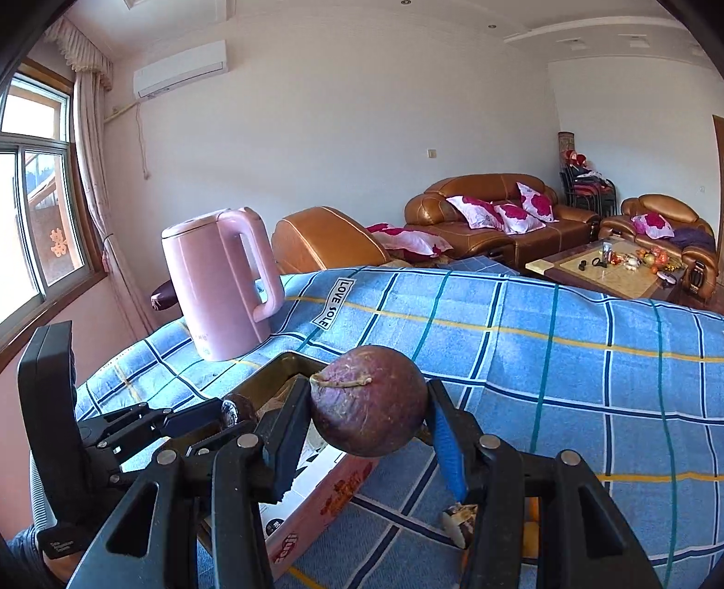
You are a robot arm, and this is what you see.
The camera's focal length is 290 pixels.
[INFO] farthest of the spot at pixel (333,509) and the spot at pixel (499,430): spot at pixel (499,430)
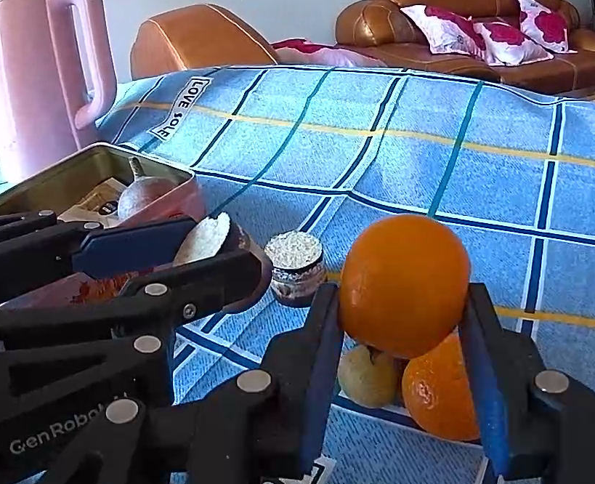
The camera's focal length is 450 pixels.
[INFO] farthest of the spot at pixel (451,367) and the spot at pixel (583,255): spot at pixel (583,255)
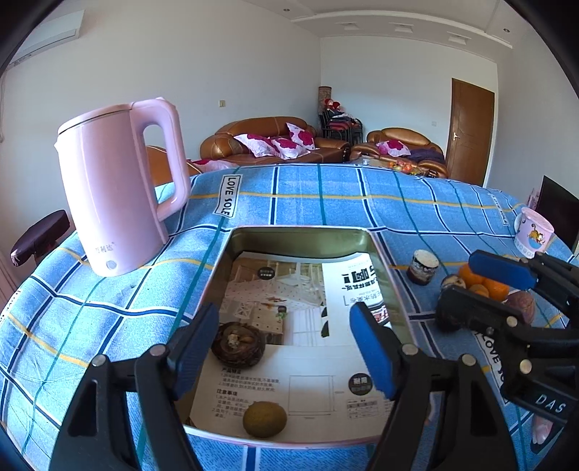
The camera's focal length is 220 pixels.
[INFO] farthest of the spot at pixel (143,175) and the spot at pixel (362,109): spot at pixel (362,109)
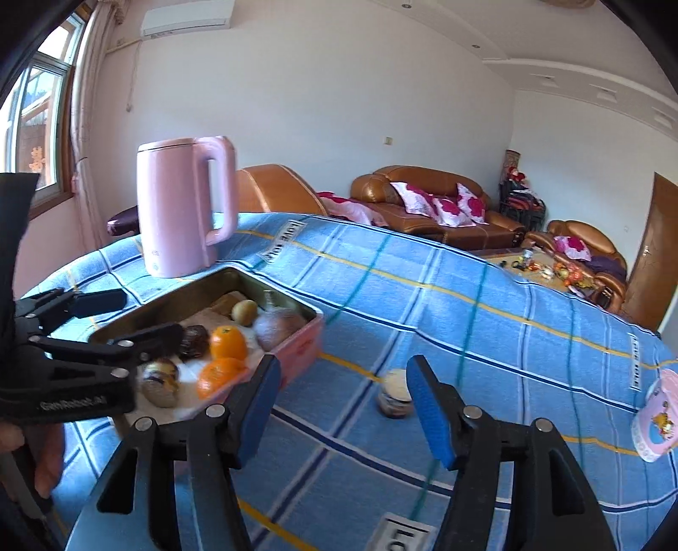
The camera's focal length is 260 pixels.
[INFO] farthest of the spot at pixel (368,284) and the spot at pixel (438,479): spot at pixel (368,284)
